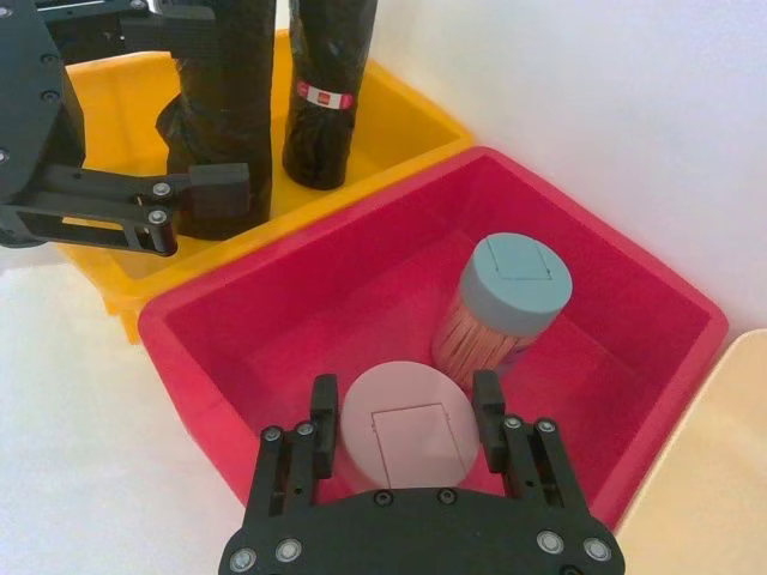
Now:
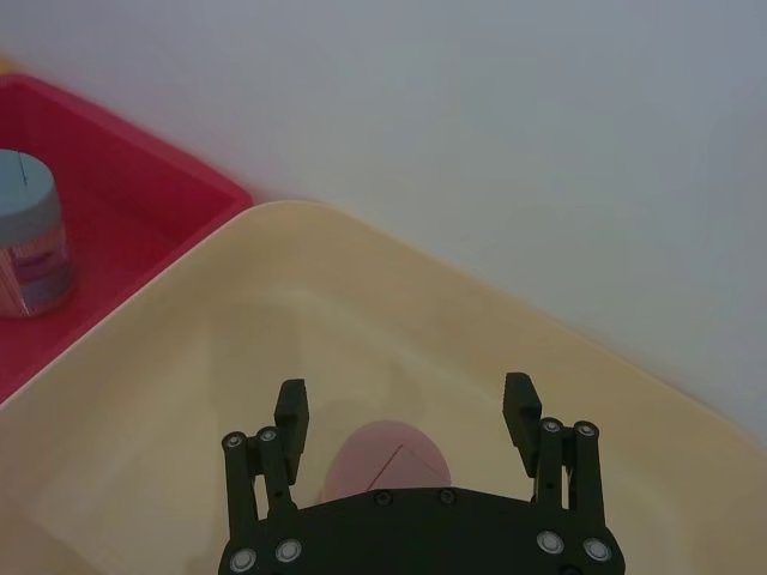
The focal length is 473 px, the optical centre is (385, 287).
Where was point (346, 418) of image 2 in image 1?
out of view
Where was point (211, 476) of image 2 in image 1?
out of view
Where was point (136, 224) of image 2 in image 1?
hidden
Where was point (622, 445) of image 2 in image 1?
out of view
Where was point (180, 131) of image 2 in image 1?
[635, 230]
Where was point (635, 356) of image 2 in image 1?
out of view
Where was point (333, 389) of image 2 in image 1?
out of view
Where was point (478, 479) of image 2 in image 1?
out of view
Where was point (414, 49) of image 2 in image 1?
out of view
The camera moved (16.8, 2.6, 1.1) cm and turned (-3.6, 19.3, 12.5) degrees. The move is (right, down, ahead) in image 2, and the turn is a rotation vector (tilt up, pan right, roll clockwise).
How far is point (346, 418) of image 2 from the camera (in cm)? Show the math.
Same point in image 1: out of view, so can't triangulate
Depth by eye ≈ 27.9 cm
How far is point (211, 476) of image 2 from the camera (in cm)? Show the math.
Same point in image 1: out of view, so can't triangulate
Depth by eye ≈ 24.0 cm
